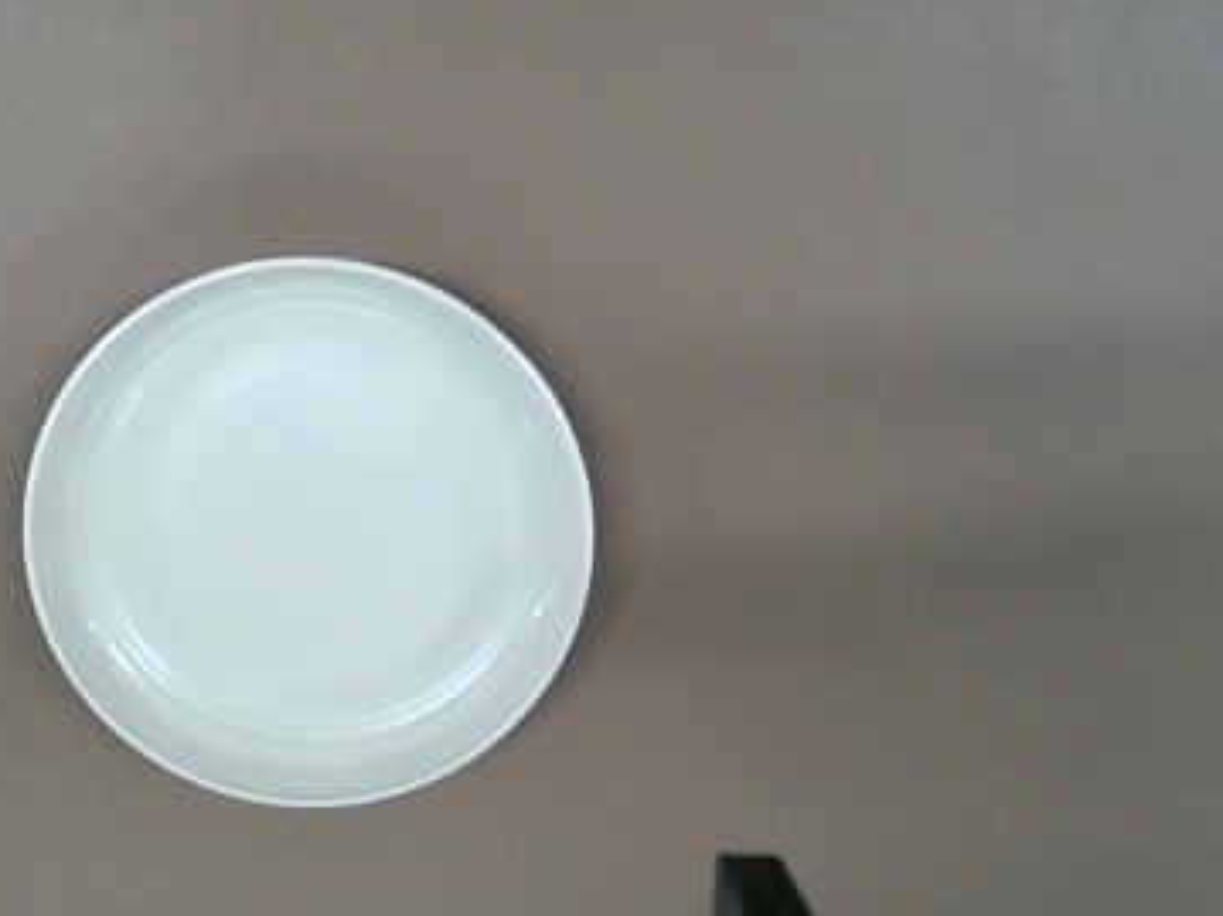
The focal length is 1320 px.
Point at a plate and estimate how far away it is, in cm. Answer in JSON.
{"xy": [315, 526], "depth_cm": 48.1}
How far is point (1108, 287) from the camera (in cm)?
46.6
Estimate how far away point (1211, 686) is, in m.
0.490
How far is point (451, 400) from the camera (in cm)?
47.2
